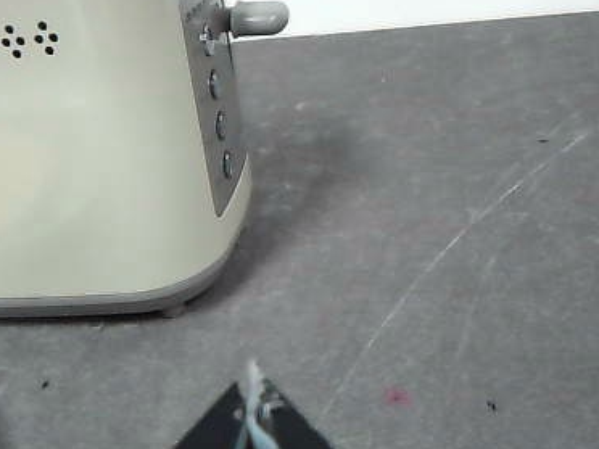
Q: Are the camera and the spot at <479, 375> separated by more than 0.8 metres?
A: no
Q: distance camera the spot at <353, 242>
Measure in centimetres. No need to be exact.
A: 41
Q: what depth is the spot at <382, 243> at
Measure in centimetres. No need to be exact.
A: 40
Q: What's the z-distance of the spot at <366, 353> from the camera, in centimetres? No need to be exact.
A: 32
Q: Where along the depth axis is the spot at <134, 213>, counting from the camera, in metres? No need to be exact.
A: 0.32
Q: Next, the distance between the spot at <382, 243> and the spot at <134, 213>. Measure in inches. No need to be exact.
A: 6
